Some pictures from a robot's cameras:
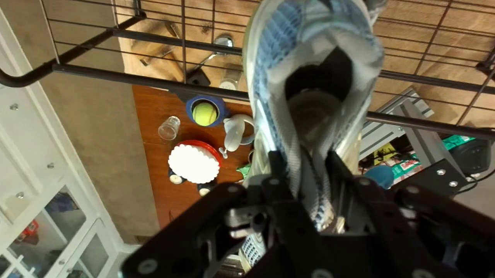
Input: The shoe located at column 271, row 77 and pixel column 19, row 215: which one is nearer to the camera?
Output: The shoe located at column 271, row 77
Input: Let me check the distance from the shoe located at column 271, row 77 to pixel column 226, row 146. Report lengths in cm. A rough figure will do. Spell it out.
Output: Sixty centimetres
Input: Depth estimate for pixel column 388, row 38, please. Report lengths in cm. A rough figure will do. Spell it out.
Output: Sixty-three centimetres
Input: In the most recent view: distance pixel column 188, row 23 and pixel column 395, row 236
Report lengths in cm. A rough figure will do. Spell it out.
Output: Sixty-seven centimetres
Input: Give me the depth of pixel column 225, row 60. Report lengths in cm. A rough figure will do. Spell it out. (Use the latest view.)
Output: Seventy centimetres
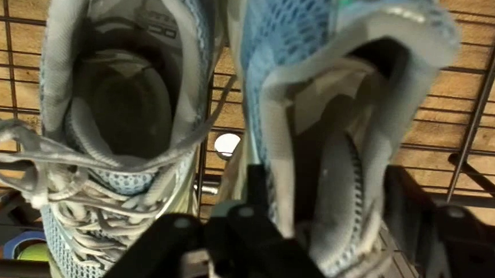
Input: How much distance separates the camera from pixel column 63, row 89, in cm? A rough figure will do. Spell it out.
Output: Nineteen centimetres
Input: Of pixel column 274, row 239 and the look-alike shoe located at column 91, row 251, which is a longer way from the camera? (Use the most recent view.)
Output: The look-alike shoe located at column 91, row 251
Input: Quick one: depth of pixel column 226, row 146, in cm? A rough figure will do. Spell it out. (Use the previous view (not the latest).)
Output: Seventy-three centimetres
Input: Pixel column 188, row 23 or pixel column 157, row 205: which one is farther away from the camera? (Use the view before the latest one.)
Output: Pixel column 157, row 205
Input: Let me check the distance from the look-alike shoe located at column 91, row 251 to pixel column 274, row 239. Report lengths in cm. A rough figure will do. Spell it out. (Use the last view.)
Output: Sixteen centimetres
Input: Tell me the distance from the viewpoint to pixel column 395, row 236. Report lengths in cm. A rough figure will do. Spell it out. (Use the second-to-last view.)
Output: Nine centimetres
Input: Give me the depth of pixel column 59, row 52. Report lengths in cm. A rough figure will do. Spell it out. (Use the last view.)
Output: Eighteen centimetres
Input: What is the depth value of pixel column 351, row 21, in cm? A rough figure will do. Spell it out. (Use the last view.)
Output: Twelve centimetres
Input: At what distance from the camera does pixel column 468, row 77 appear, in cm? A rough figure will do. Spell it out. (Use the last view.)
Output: Fifty-nine centimetres
